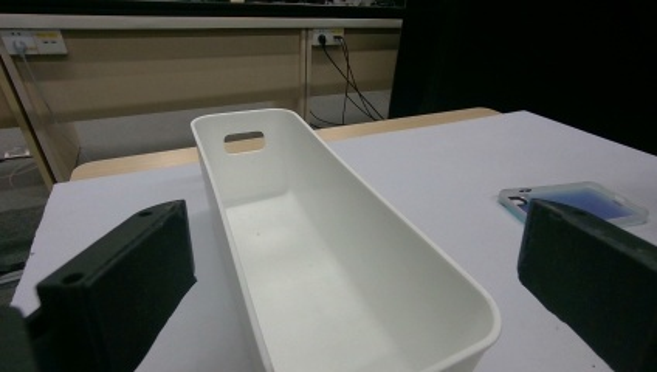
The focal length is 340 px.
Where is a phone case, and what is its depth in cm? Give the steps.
Position in the image: (584, 196)
Edge pixels: (499, 198), (637, 205)
Size in pixels = √((637 - 499)² + (205 - 198)²) = 138 px
Real size ≈ 16.6 cm
Distance from the camera = focal length × real size / size in pixels = 340 × 16.6 / 138 = 40.9 cm
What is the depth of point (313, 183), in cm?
30.0
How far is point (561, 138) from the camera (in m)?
0.557
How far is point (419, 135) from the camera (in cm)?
55.3
